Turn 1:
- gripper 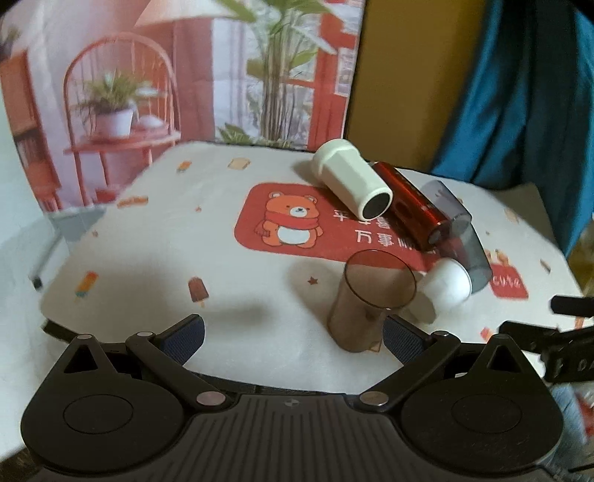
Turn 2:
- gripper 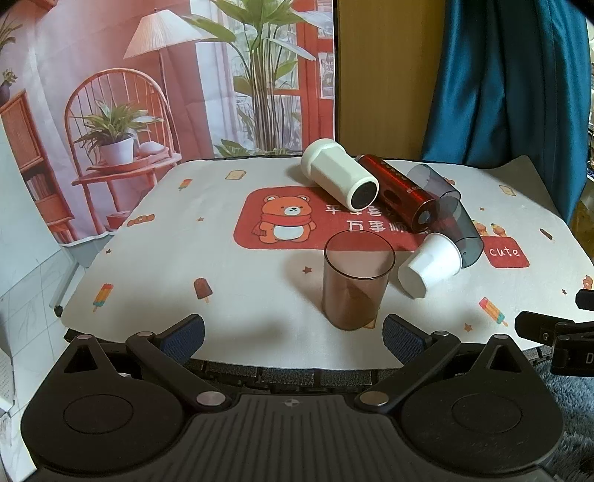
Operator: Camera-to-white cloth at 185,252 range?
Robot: Its depth is about 15.8 in.
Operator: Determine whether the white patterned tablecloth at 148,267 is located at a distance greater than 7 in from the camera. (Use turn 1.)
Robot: yes
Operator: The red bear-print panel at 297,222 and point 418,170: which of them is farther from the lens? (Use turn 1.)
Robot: point 418,170
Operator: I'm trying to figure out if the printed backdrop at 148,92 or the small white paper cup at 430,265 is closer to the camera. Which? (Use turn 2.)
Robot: The small white paper cup is closer to the camera.
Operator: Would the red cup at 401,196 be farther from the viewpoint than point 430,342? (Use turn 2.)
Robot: yes
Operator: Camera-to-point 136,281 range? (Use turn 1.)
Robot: Approximately 12.3 in.
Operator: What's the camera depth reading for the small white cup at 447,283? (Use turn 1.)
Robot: The camera is 11.1 in from the small white cup at 447,283.
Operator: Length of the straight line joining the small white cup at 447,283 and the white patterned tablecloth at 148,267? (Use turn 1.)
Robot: Roughly 14.6 in in a straight line.
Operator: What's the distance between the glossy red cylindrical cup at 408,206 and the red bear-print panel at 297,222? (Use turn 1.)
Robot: Looks like 7.0 in.
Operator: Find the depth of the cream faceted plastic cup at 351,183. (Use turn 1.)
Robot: Depth: 16.1 in.
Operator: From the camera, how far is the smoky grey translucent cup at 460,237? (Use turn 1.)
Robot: About 13.3 in from the camera.
